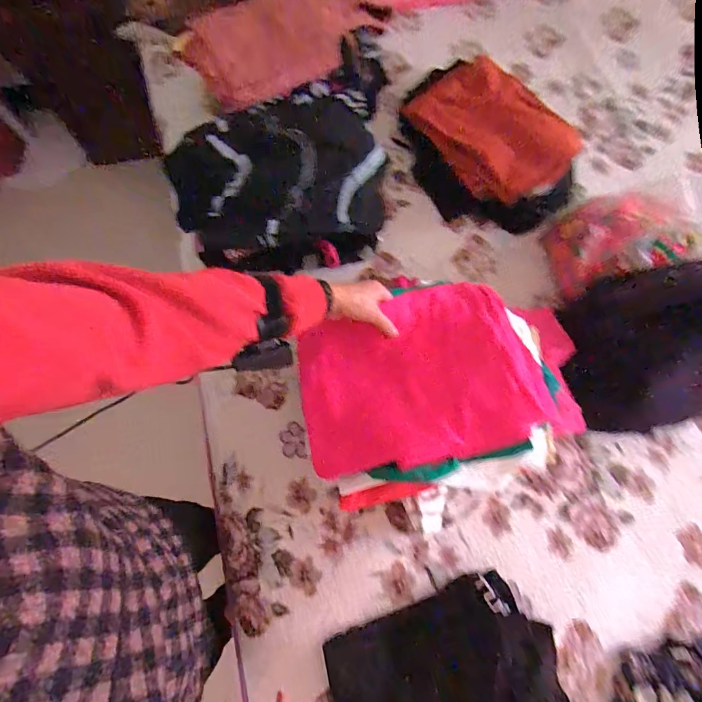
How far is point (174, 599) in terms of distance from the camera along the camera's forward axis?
14.89 inches

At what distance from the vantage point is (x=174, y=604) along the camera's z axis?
1.236ft

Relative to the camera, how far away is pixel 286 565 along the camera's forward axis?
1.990ft

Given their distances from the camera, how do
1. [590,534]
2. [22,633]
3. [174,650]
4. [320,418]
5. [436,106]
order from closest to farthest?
[22,633] → [174,650] → [320,418] → [590,534] → [436,106]

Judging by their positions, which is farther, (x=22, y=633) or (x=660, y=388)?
(x=660, y=388)

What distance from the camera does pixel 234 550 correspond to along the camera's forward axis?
0.63 m

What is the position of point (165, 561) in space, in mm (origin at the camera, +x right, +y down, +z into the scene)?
(-186, 211, 398)

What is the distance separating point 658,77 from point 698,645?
1.08m

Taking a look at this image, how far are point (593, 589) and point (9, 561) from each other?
28.43 inches

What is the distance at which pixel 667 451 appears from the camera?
0.66 metres

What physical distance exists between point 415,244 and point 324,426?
0.44 metres

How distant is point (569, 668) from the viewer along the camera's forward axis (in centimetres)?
57.1

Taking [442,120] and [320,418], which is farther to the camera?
[442,120]

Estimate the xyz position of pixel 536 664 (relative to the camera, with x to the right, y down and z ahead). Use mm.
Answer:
(247, 418, 529)

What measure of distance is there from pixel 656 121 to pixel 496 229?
0.49m

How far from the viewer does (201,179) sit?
0.66 m

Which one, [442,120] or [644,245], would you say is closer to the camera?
[644,245]

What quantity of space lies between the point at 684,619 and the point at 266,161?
3.150 feet

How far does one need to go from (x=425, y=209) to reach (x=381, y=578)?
0.66 m

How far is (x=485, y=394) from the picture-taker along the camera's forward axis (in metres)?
0.52

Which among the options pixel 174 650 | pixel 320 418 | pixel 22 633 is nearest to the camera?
pixel 22 633

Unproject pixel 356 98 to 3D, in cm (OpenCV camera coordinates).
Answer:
(1.0, -51.7, 81.4)

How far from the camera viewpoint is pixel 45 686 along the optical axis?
19.5cm
